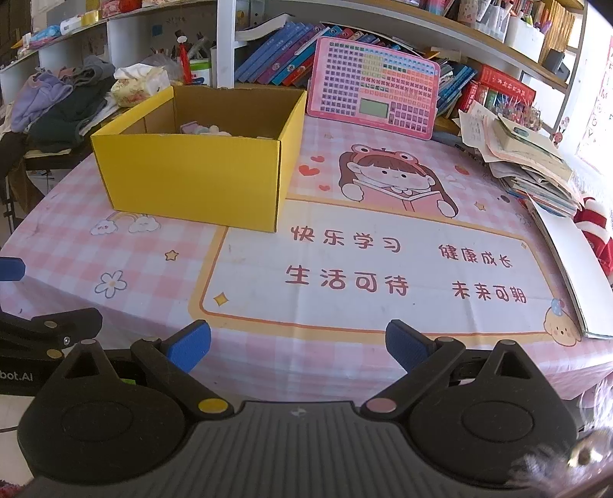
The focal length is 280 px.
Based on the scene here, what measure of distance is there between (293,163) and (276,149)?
0.501ft

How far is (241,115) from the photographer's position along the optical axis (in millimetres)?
437

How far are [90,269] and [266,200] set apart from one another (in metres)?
0.226

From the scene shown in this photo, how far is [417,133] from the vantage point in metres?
0.619

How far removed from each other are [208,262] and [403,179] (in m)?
0.357

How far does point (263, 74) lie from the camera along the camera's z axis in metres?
0.662

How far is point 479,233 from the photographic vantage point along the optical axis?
389 millimetres

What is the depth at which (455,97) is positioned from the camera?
617mm

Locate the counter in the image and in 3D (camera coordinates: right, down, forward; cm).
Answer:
[345, 268], at (5.5, 1.5, 31.3)

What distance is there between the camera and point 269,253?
12.48 inches

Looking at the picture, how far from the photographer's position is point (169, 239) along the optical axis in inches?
12.54

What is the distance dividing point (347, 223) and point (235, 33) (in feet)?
1.889

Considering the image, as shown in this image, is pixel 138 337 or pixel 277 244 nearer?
pixel 138 337

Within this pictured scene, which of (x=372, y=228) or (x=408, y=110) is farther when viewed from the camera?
(x=408, y=110)

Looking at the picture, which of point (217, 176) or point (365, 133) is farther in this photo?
point (365, 133)

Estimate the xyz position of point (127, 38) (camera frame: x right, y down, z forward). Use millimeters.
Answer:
(-557, -721, 617)

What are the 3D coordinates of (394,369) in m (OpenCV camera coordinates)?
(0.090, 0.105, 0.236)

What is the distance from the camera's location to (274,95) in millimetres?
405
